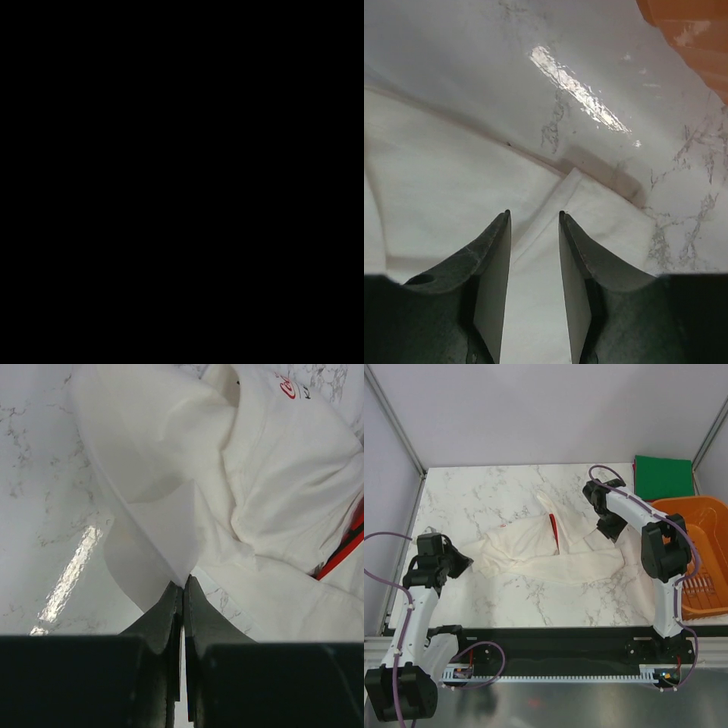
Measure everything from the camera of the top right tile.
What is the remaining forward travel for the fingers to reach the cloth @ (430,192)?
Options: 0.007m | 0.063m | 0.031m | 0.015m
0.031m
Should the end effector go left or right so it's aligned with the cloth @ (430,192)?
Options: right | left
left
